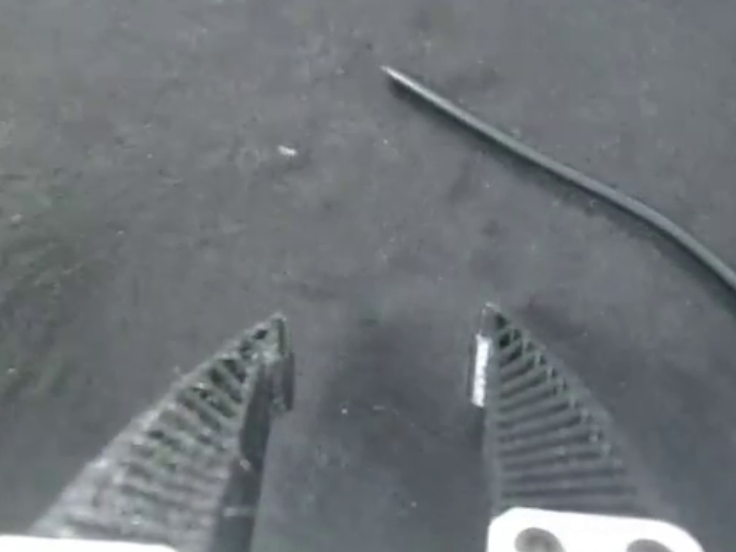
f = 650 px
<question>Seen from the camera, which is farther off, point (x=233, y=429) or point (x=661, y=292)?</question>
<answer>Point (x=661, y=292) is deeper.</answer>
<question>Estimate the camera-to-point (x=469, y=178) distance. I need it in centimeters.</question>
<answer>Maybe 14.4 cm.</answer>
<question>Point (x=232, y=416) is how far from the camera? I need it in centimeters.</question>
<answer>Looks like 10.1 cm.</answer>
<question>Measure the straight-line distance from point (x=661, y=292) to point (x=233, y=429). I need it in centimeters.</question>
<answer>~9.6 cm</answer>
